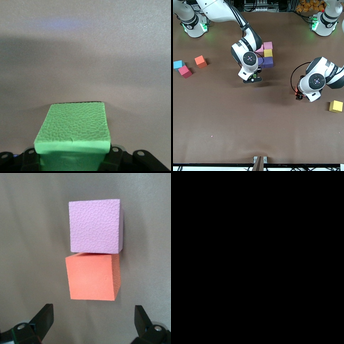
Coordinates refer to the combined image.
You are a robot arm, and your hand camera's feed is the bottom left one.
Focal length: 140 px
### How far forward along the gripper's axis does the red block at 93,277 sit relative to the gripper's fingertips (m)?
0.016 meters more.

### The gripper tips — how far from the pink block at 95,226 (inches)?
4.0 inches in a straight line.

